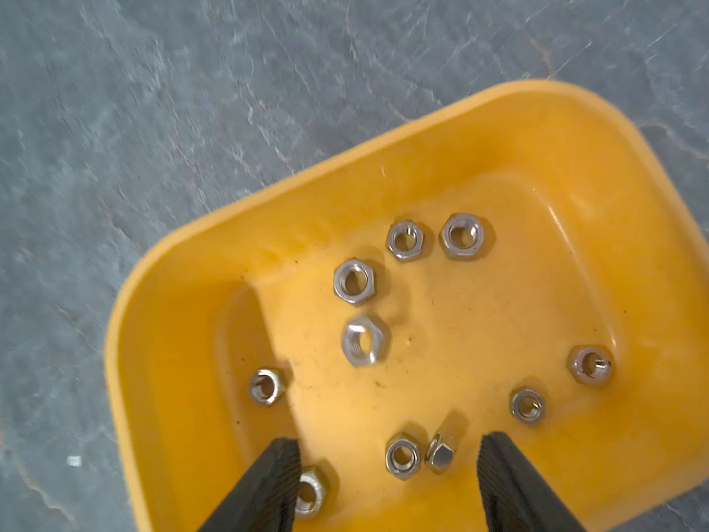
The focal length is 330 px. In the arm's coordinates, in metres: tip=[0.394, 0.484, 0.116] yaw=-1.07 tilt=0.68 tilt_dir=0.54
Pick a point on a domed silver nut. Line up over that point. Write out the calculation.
Domed silver nut: at (355, 286)
Going straight down, the gripper lands at: (396, 409)
Error right in the picture: about -0.025 m
Error up in the picture: about 0.066 m
Picture right, in the arm's axes = (cos(yaw), sin(yaw)) = (cos(-1.07), sin(-1.07)) = (0.480, -0.877)
Picture up, in the arm's axes = (-sin(yaw), cos(yaw)) = (0.877, 0.480)
Move = error right * picture right + error up * picture up = -0.025 * (0.480, -0.877) + 0.066 * (0.877, 0.480) = (0.046, 0.054) m
Goal = tip + move = (0.394, 0.484) + (0.046, 0.054) = (0.440, 0.538) m
Distance to move = sqrt(0.046^2 + 0.054^2) = 0.071 m
Lined up before moving (within 0.02 m)? 0.071 >= 0.02, so no
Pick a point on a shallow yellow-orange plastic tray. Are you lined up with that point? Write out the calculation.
Shallow yellow-orange plastic tray: at (595, 267)
Going straight down, the gripper lands at: (396, 409)
Error right in the picture: about 0.115 m
Error up in the picture: about 0.074 m
Picture right, in the arm's axes = (cos(yaw), sin(yaw)) = (cos(-1.07), sin(-1.07)) = (0.480, -0.877)
Picture up, in the arm's axes = (-sin(yaw), cos(yaw)) = (0.877, 0.480)
Move = error right * picture right + error up * picture up = 0.115 * (0.480, -0.877) + 0.074 * (0.877, 0.480) = (0.120, -0.065) m
Goal = tip + move = (0.394, 0.484) + (0.120, -0.065) = (0.514, 0.419) m
Distance to move = sqrt(0.120^2 + (-0.065)^2) = 0.136 m
Lined up (within 0.02 m)? 0.136 >= 0.02, so no
